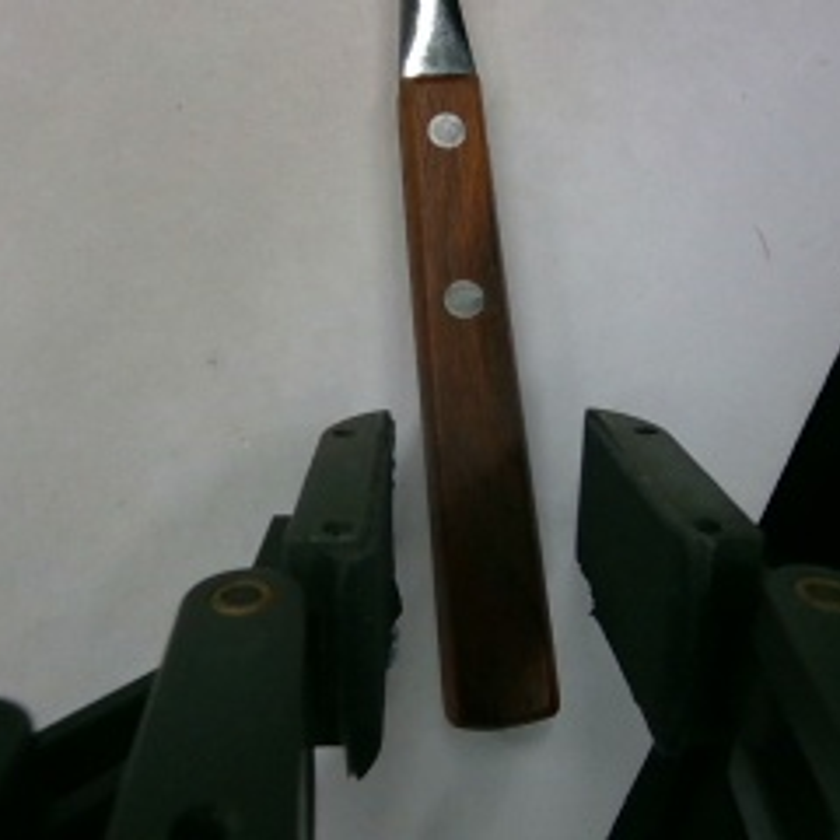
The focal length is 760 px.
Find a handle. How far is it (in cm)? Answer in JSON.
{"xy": [467, 404], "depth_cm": 11.1}
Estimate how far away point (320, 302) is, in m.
0.122
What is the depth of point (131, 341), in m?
0.121
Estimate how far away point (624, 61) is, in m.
0.129
